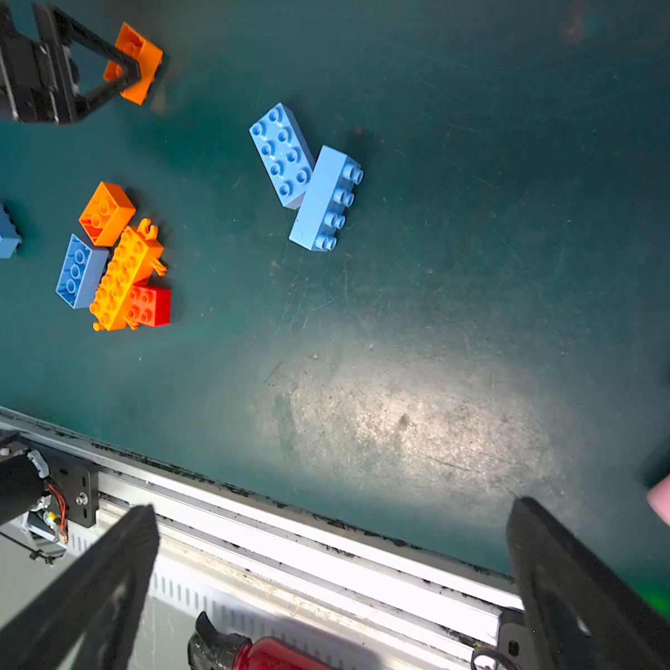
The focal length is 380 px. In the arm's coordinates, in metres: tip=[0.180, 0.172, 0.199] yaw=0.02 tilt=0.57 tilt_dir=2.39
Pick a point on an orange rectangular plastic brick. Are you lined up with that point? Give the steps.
Orange rectangular plastic brick: at (110, 210)
Spot straight below the gripper: (425, 366)
Error right in the picture ~ -0.287 m
Error up in the picture ~ 0.119 m
Picture right, in the arm's axes = (cos(yaw), sin(yaw)) = (cos(0.02), sin(0.02)) = (1.000, 0.020)
Picture up, in the arm's axes = (-sin(yaw), cos(yaw)) = (-0.020, 1.000)
Move = error right * picture right + error up * picture up = -0.287 * (1.000, 0.020) + 0.119 * (-0.020, 1.000) = (-0.289, 0.113) m
Target = tip + move = (0.180, 0.172) + (-0.289, 0.113) = (-0.109, 0.285) m
Distance to move = sqrt((-0.289)**2 + 0.113**2) = 0.310 m
Lined up (within 0.02 m)? 0.310 >= 0.02, so no
